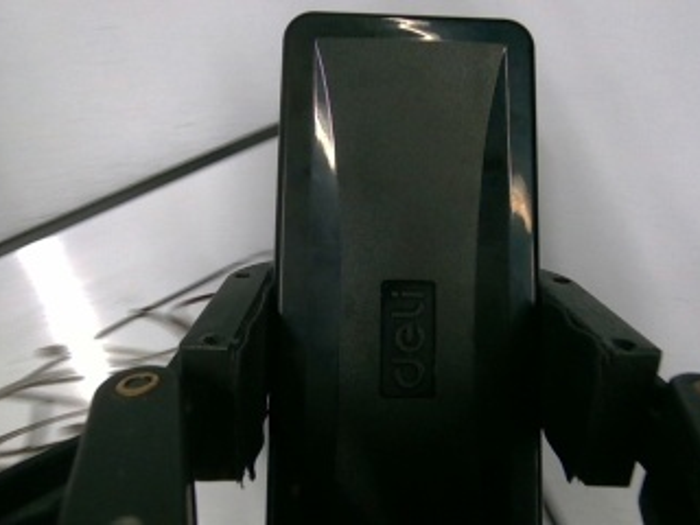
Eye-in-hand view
Question: Which lies at the greater depth: pixel 73,204 or the black block eraser at 405,219?
A) pixel 73,204 B) the black block eraser at 405,219
Answer: A

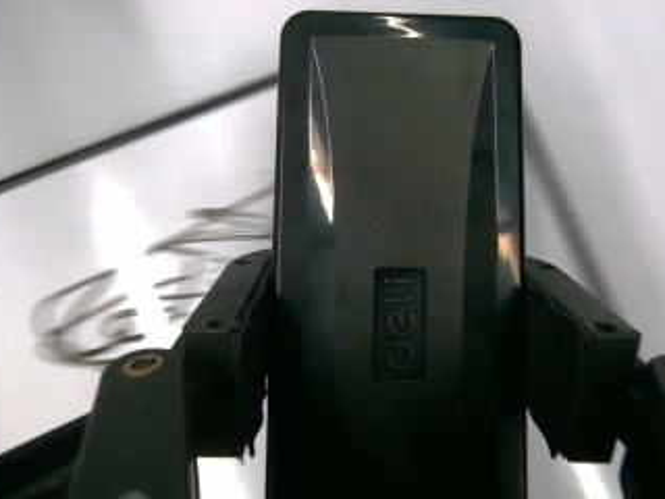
Question: Which lies at the greater depth: the black eraser at 400,250 or pixel 32,217?
A) pixel 32,217 B) the black eraser at 400,250
Answer: A

